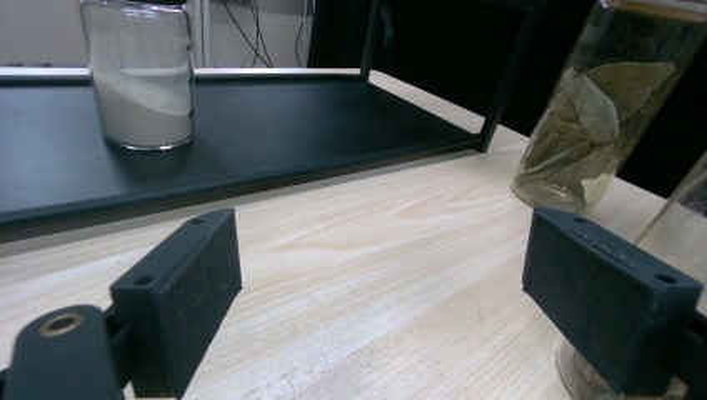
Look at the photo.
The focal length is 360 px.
What distance is the surface at (524, 237) from the camera at? No need to be exact. Don't use digits.
ten inches

What distance is the surface at (412, 365) from the camera at? No need to be exact. Don't use digits.
six inches

What distance is the surface at (367, 364) from the camera at? No need to be exact. Don't use digits.
six inches

What distance is the surface at (19, 189) from the camera at? No need to be exact. Don't use digits.
seven inches

What distance is the surface at (9, 250) from the camera at? No need to be exact. Don't use digits.
six inches

